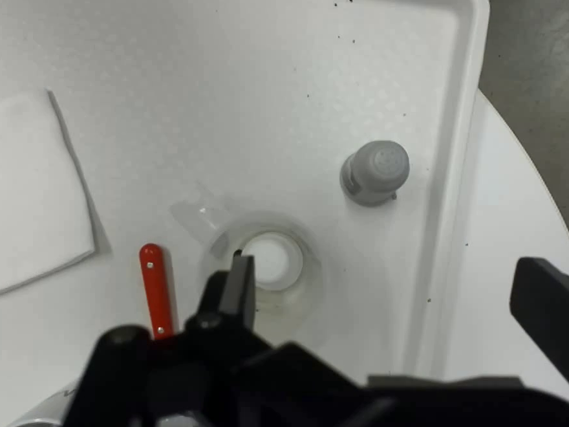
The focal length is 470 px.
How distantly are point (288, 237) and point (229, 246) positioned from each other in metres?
0.05

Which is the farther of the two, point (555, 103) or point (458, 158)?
point (555, 103)

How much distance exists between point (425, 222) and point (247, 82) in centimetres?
18.2

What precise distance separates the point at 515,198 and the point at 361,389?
1.106 ft

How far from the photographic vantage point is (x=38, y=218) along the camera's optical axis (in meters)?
0.38

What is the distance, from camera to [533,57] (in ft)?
3.76

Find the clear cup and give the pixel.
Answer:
(286, 314)

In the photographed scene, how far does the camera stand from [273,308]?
1.220 ft

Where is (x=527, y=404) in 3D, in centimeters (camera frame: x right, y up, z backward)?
(4.7, -3.7, -9.1)

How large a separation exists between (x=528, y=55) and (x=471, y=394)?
1.26 metres

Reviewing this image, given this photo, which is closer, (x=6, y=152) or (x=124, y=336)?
(x=124, y=336)

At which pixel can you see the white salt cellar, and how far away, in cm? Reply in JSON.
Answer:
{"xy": [276, 263], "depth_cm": 37.0}

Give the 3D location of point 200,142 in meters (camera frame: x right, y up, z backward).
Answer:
(-0.068, 0.057, -0.386)

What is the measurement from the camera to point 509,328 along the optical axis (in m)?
0.37

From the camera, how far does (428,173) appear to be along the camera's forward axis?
1.237 ft

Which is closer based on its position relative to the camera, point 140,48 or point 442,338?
point 442,338

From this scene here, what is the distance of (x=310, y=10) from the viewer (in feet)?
1.27

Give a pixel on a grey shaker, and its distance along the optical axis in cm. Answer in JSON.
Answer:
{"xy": [378, 172], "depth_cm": 30.3}

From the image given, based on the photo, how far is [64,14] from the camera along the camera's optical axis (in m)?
0.40

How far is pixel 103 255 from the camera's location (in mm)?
383
